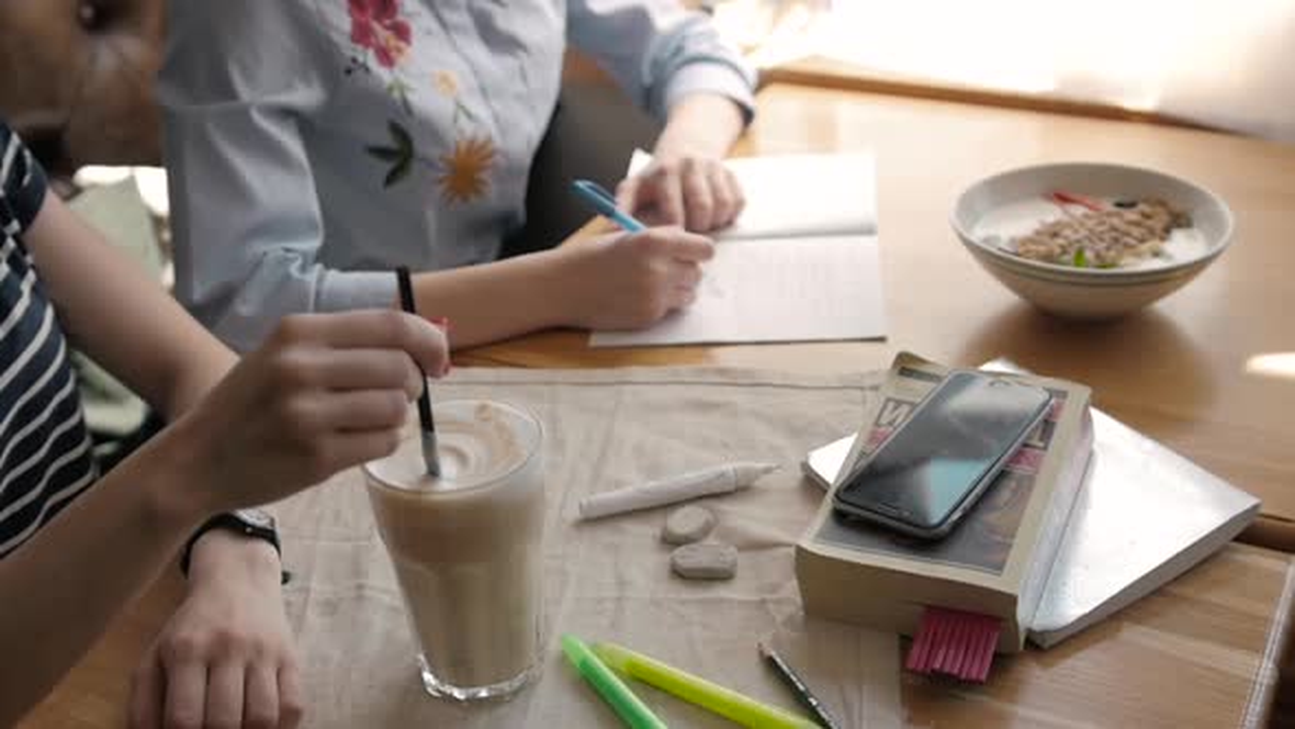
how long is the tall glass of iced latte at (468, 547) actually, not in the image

14.6 centimetres.

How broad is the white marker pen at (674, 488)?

1.4 centimetres.

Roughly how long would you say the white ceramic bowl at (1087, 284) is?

17.7 centimetres.

